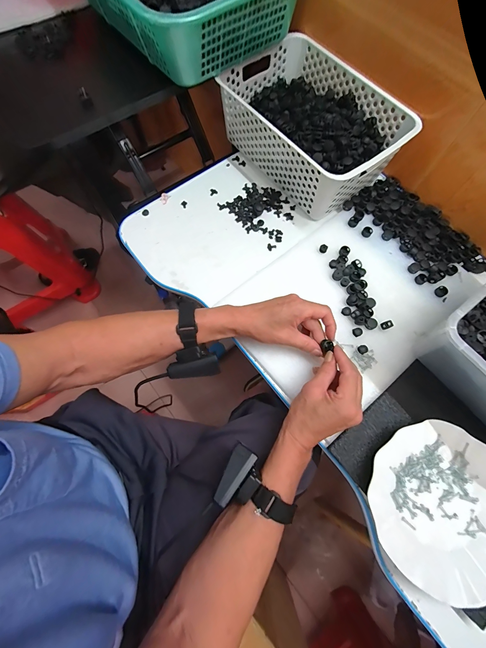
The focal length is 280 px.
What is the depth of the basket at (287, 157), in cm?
50.5
